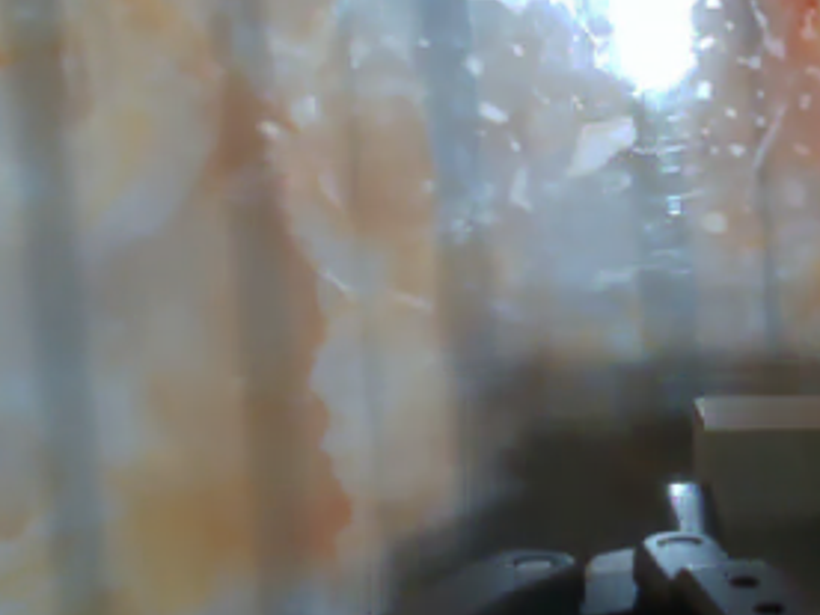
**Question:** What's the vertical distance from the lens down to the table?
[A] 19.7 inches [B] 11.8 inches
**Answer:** B

